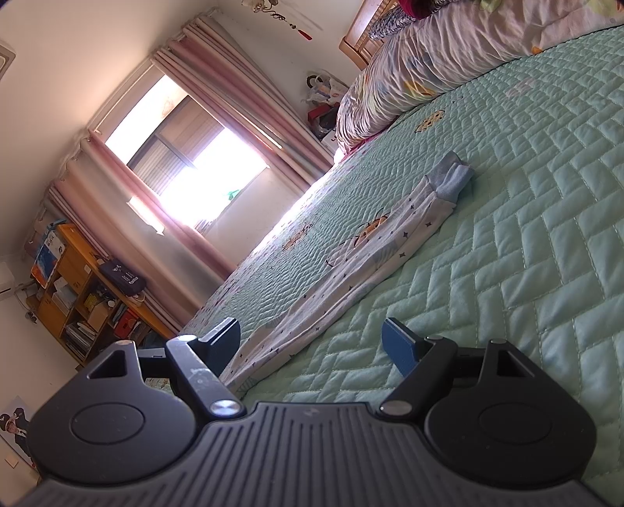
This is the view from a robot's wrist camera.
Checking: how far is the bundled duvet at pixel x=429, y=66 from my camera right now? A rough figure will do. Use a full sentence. From the viewpoint of this photo, the bundled duvet at pixel x=429, y=66 is 51 cm away.
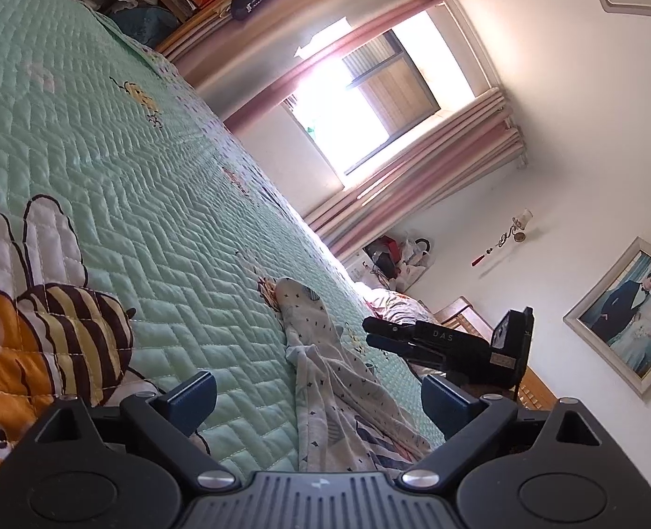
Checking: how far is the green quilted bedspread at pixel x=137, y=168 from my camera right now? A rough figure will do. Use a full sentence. From the viewpoint of this photo, the green quilted bedspread at pixel x=137, y=168 is 27 cm away.
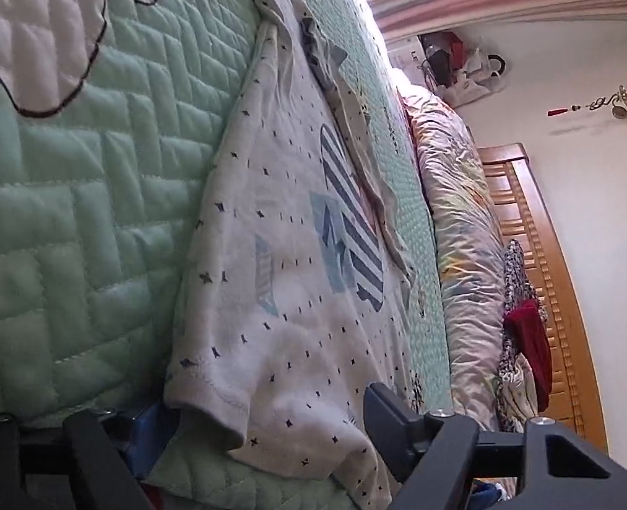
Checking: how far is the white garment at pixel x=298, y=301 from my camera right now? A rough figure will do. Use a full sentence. From the viewpoint of this photo, the white garment at pixel x=298, y=301 is 23 cm away.
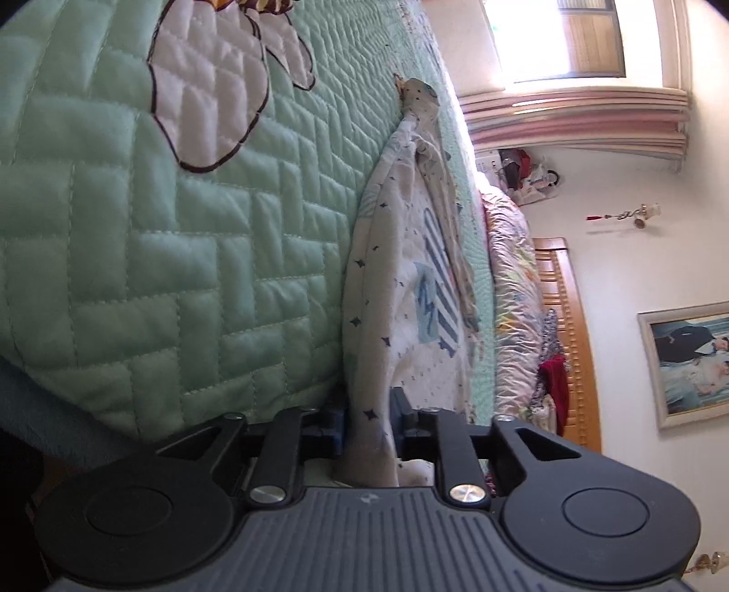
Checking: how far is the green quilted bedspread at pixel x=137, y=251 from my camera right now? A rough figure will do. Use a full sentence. From the viewpoint of this photo, the green quilted bedspread at pixel x=137, y=251 is 6 cm away.
